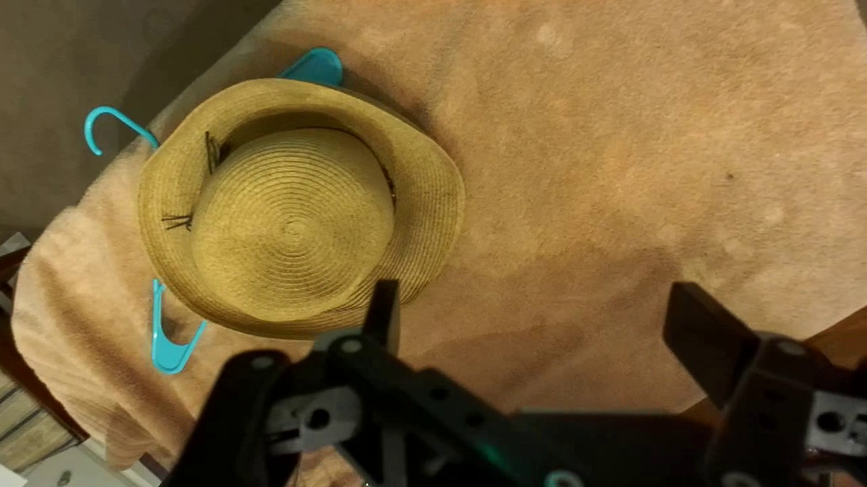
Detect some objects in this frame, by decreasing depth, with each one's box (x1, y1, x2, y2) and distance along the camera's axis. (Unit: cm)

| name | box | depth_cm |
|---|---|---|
| blue plastic hanger | [151, 279, 207, 374] | 59.3 |
| orange towel | [13, 0, 867, 466] | 49.1 |
| straw hat | [138, 79, 464, 338] | 41.5 |

